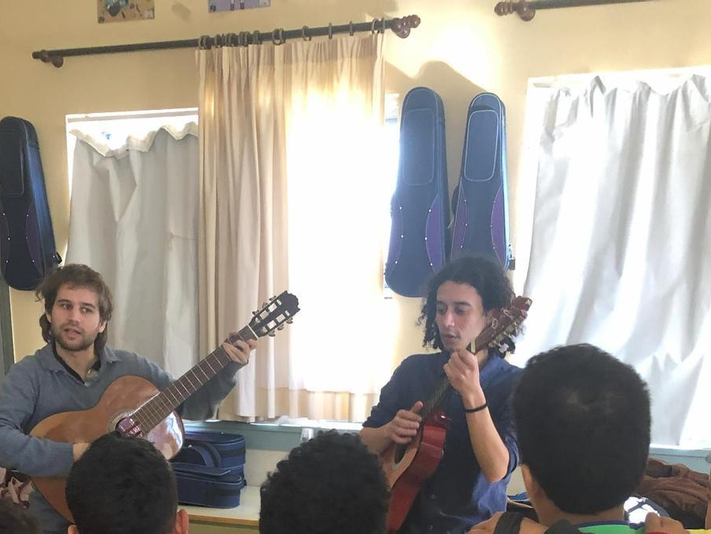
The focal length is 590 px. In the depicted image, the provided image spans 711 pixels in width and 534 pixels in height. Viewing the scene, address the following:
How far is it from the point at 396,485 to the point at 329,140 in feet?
4.42

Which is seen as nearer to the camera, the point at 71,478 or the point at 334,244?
the point at 71,478

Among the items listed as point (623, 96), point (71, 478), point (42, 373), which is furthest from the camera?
point (623, 96)

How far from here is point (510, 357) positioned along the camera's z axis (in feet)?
7.47

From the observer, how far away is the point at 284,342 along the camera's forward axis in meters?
2.37

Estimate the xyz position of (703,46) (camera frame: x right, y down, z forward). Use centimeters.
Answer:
(121, -77, 216)

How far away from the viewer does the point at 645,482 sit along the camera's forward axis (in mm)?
1727

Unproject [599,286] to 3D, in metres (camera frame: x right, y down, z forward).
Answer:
(0.88, 0.07, 2.21)

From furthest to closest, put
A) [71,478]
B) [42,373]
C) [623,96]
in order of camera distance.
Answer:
[623,96], [42,373], [71,478]

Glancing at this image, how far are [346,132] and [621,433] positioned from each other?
66.0 inches

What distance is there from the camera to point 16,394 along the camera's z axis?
1.69m

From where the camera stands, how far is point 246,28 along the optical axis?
7.82 feet

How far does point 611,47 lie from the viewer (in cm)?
220

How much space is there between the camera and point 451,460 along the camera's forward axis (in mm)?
1488

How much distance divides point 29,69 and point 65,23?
0.27m

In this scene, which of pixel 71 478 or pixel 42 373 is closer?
pixel 71 478

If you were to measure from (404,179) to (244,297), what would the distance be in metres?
0.78

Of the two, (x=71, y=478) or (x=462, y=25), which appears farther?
(x=462, y=25)

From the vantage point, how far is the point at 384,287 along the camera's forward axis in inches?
92.0

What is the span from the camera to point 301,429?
242 centimetres

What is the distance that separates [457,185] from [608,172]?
532 millimetres

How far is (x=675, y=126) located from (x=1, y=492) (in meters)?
2.60

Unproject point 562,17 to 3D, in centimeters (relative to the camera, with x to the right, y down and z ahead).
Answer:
(75, -91, 221)
